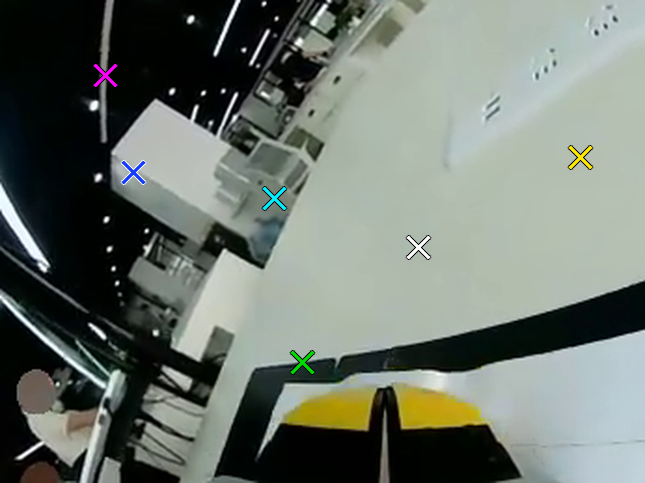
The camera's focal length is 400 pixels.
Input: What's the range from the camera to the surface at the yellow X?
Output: About 112 millimeters
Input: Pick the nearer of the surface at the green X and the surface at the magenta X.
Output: The surface at the green X
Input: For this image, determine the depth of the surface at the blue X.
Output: About 4183 millimeters
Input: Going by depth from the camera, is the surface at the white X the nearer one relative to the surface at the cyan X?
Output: Yes
